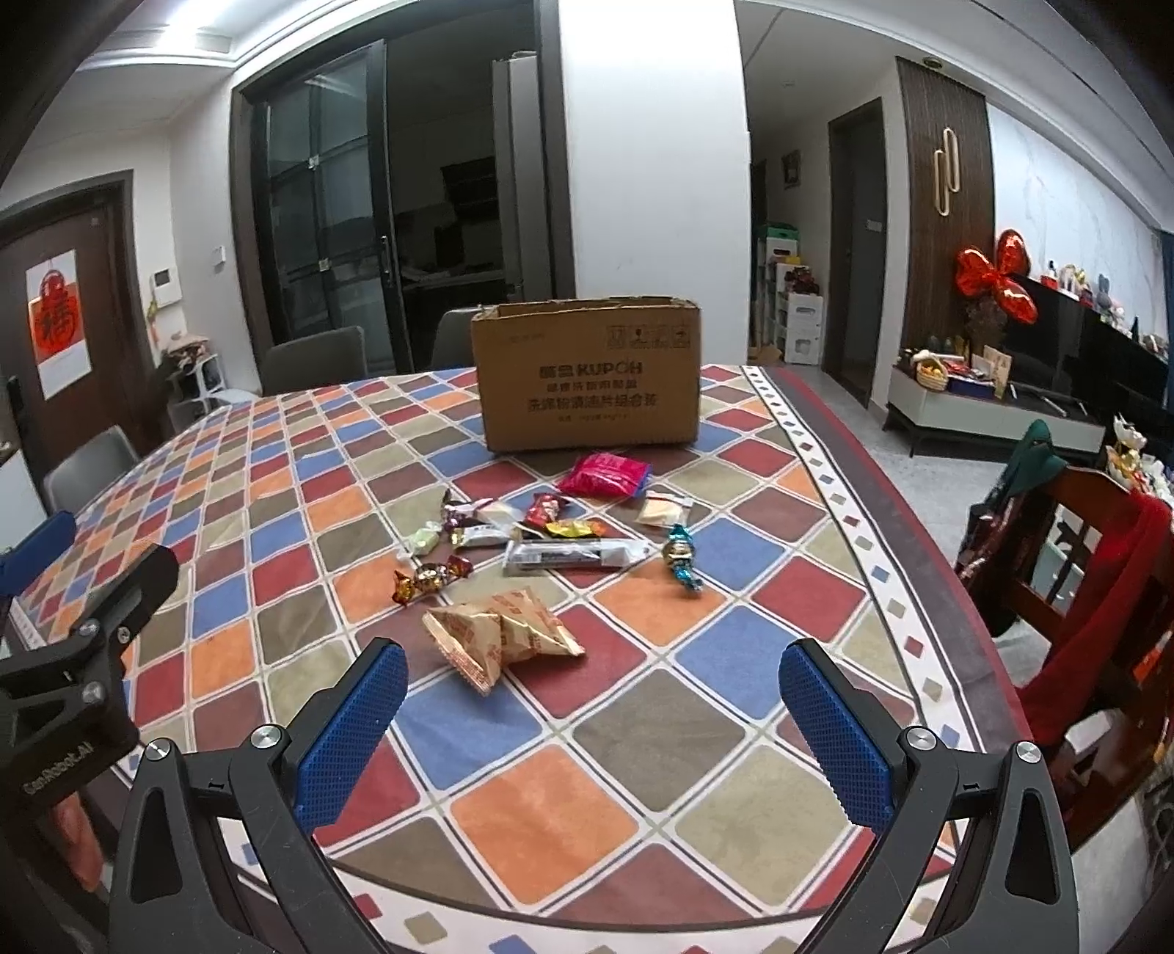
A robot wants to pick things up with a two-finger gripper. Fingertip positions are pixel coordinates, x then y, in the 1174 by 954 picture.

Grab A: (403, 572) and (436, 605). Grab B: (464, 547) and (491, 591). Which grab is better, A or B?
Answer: A

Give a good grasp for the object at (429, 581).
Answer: [[380, 611], [479, 553]]

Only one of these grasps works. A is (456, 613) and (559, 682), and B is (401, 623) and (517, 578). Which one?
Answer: A

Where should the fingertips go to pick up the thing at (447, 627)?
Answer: [[428, 659], [546, 596]]

